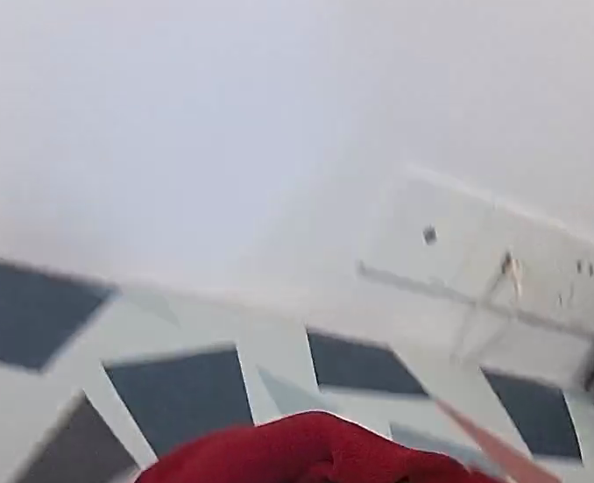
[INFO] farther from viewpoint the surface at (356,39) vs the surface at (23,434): The surface at (356,39)
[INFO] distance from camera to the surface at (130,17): 42.0 cm
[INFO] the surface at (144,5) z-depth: 41.7 cm
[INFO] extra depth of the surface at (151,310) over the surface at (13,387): 12.2 cm
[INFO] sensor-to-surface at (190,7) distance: 42.4 cm
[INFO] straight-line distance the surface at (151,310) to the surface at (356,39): 24.7 cm
